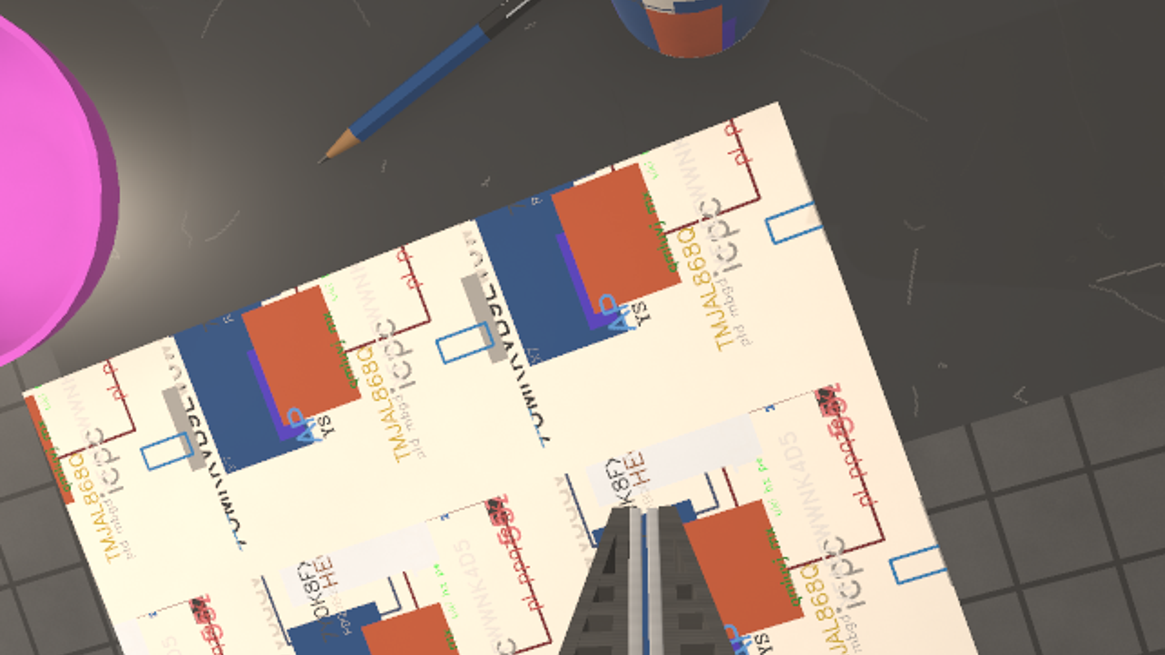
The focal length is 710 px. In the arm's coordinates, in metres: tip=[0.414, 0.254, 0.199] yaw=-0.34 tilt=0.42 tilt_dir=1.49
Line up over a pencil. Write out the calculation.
Pencil: at (461, 48)
Going straight down, the gripper lands at: (677, 395)
Offset right in the image ≈ -0.070 m
Offset up in the image ≈ 0.117 m
Image right, in the arm's axes = (cos(yaw), sin(yaw)) = (cos(-0.34), sin(-0.34)) = (0.943, -0.333)
Image up, in the arm's axes = (-sin(yaw), cos(yaw)) = (0.333, 0.943)
Move = offset right × image right + offset up × image up = -0.070 × (0.943, -0.333) + 0.117 × (0.333, 0.943) = (-0.027, 0.134) m
Target = tip + move = (0.414, 0.254) + (-0.027, 0.134) = (0.387, 0.388) m
Distance to move = √((-0.027)² + 0.134²) = 0.137 m
Lined up before the move (within 0.02 m)? 0.137 ≥ 0.02, so no
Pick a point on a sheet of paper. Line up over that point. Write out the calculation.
Sheet of paper: at (479, 463)
Going straight down, the gripper lands at: (677, 395)
Offset right in the image ≈ -0.070 m
Offset up in the image ≈ -0.025 m
Image right, in the arm's axes = (cos(yaw), sin(yaw)) = (cos(-0.34), sin(-0.34)) = (0.943, -0.333)
Image up, in the arm's axes = (-sin(yaw), cos(yaw)) = (0.333, 0.943)
Move = offset right × image right + offset up × image up = -0.070 × (0.943, -0.333) + (-0.025) × (0.333, 0.943) = (-0.074, 0.000) m
Target = tip + move = (0.414, 0.254) + (-0.074, 0.000) = (0.340, 0.254) m
Distance to move = √((-0.074)² + 0.000²) = 0.074 m
Lined up before the move (within 0.02 m)? 0.074 ≥ 0.02, so no
